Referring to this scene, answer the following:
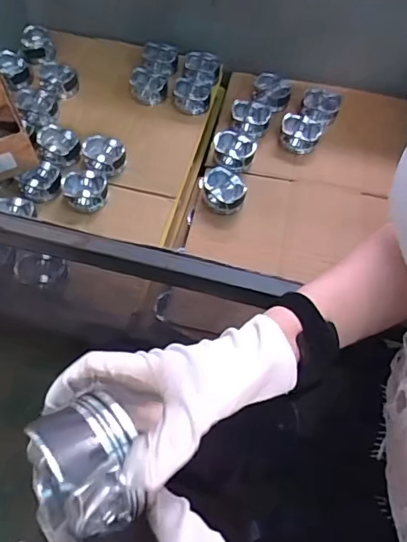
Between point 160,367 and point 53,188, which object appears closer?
point 160,367

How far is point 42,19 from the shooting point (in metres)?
1.082

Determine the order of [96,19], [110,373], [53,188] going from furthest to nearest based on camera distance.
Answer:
[96,19] > [53,188] > [110,373]

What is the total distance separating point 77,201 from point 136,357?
609 millimetres

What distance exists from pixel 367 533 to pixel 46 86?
968 mm

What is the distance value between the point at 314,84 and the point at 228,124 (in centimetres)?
22.0

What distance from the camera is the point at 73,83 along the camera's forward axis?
98.5cm

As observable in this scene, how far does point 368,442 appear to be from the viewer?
1.641ft

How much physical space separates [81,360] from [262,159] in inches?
27.98

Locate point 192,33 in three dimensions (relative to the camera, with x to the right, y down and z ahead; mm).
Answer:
(-25, -561, 1075)

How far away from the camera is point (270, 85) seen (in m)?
0.993

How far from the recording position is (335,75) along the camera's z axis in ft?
3.259

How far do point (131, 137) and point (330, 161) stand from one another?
0.423 metres

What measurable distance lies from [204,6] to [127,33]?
21.4 cm

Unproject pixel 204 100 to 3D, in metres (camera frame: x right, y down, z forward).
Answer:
(0.001, -0.365, 0.987)

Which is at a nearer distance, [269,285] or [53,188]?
[269,285]

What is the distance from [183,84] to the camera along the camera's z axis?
0.990 m

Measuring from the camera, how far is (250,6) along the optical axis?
97.6 centimetres

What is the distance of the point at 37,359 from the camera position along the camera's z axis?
1.092 meters

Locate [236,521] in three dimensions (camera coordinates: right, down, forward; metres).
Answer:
(0.041, 0.309, 0.620)

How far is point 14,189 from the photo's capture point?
90.8 centimetres

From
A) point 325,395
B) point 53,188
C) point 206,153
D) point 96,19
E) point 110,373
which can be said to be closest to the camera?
point 110,373
